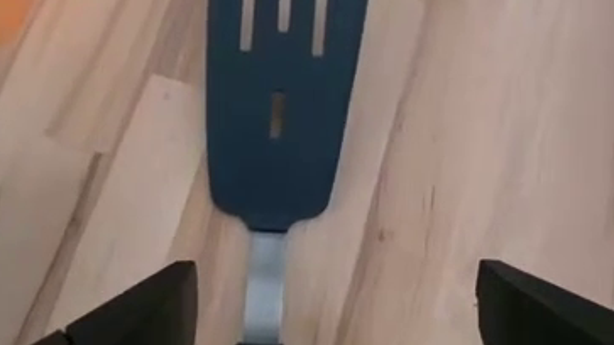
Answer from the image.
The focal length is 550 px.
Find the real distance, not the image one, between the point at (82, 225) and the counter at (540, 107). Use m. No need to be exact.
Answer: Close to 0.26 m.
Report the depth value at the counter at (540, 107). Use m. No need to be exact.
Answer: About 0.31 m from the camera.
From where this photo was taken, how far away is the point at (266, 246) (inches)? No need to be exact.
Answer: 11 in from the camera.
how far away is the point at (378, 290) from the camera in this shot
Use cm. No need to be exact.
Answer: The point at (378, 290) sits about 28 cm away.
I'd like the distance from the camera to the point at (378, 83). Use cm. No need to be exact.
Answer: Roughly 31 cm from the viewpoint.
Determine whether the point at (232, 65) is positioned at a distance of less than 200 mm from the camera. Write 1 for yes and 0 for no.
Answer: 0
